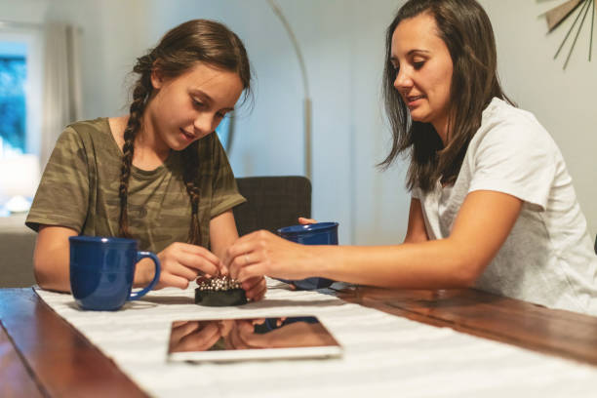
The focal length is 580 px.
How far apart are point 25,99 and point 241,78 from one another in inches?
215

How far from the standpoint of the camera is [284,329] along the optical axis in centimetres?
68

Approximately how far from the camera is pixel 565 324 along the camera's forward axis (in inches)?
28.2

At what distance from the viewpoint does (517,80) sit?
2014 mm

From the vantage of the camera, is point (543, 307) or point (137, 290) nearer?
point (543, 307)

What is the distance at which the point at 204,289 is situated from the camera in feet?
2.98

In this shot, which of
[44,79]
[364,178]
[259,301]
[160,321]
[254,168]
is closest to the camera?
[160,321]

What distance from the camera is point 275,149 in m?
3.90

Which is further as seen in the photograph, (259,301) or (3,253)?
(3,253)

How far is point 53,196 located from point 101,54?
17.5ft

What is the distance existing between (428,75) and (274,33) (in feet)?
9.14

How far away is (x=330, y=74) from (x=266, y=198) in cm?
155

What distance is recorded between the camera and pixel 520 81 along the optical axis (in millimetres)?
2002

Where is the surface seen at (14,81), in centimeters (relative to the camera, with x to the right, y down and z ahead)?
(-299, -124, 610)

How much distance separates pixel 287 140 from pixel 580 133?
7.03 ft

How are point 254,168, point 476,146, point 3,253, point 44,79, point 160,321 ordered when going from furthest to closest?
point 44,79
point 254,168
point 3,253
point 476,146
point 160,321

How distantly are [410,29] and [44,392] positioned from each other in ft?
3.26

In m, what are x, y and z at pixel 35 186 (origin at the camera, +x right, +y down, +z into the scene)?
(-2.51, -0.12, 5.54)

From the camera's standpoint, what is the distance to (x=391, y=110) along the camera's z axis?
1461 millimetres

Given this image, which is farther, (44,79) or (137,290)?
(44,79)

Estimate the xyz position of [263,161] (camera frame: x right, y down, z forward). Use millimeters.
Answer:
(-245, -266, 4098)

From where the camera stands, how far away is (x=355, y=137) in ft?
9.74

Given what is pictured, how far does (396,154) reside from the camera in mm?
1463
